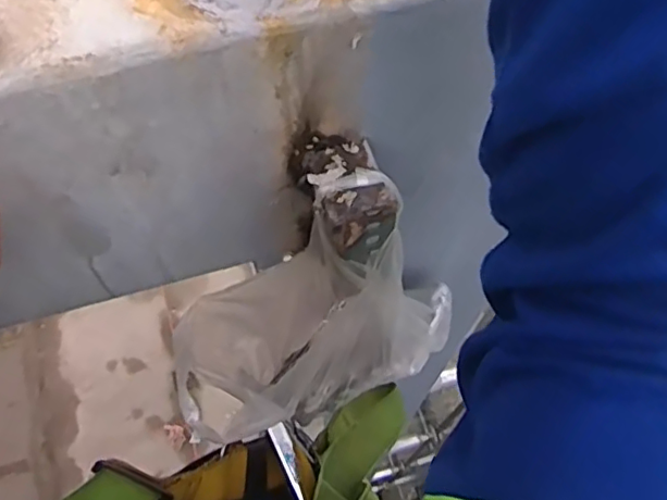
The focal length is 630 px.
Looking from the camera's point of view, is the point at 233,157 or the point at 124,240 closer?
the point at 233,157

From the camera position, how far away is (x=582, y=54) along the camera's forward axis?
154 mm

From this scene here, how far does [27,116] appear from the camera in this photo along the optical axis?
28.5 cm

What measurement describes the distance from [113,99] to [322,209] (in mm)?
128

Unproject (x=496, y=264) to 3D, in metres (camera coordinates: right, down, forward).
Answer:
(0.066, 0.006, 0.254)

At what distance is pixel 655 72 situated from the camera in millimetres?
150

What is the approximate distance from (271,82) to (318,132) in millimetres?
55

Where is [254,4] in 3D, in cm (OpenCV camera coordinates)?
(-3.6, -11.1, 28.2)

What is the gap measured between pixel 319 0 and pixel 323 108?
0.215ft

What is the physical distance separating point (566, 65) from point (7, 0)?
0.829 ft

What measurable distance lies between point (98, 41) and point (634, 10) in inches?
8.73

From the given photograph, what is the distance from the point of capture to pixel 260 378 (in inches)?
24.11

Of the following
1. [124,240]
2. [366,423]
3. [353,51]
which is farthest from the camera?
[366,423]

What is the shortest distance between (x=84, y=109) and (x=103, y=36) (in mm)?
35

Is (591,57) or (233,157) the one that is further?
(233,157)

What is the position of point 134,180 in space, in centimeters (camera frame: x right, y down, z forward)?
(-11.2, -3.9, 35.0)

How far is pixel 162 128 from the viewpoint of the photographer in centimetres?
32.2

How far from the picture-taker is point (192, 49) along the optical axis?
0.280 metres

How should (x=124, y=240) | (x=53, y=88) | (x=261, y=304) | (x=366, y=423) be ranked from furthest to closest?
(x=366, y=423), (x=261, y=304), (x=124, y=240), (x=53, y=88)

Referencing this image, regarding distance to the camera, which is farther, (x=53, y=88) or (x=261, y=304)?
(x=261, y=304)

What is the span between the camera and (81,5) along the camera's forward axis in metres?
0.285

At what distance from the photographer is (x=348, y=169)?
0.364 m

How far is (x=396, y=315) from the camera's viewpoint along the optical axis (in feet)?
1.522
